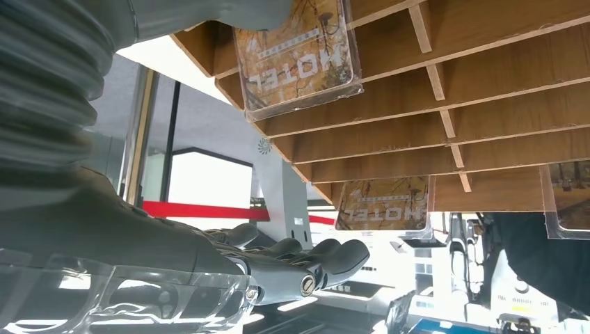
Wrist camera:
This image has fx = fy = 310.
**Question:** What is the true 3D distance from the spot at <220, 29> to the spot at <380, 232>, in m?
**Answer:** Approx. 0.124 m

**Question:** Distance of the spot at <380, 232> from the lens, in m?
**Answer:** Approx. 0.156 m

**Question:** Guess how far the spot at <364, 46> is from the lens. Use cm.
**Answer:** Approx. 12.1 cm

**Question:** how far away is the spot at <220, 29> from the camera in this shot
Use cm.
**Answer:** Approx. 14.1 cm

